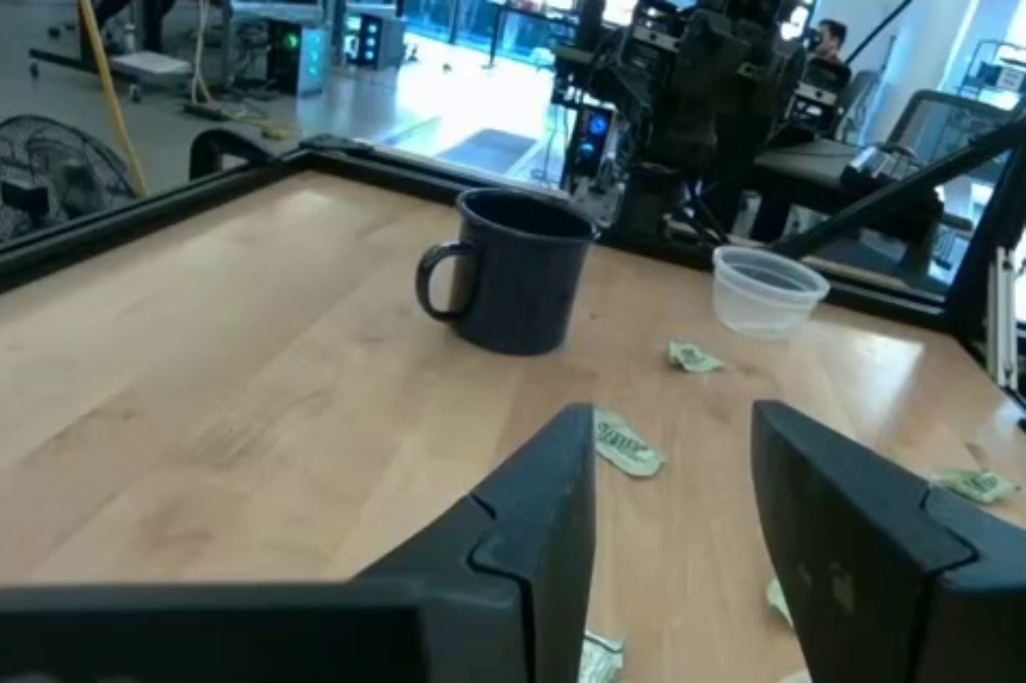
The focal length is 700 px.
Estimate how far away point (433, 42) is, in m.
4.54
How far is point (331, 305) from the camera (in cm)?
49.4
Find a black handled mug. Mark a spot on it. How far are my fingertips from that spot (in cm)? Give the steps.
Where the fingertips would meet: at (669, 424), depth ~ 11.0 cm
Black handled mug: at (519, 249), depth ~ 46.0 cm
Forward = object depth - fingertip depth = 46.0 - 11.0 = 35.0 cm
Right of the fingertips ~ -6.6 cm
Down from the fingertips ~ -5.3 cm
Distance = sqrt(forward**2 + right**2 + down**2) = sqrt(35.0**2 + (-6.6)**2 + (-5.3)**2) = 36.0 cm
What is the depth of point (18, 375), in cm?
34.7
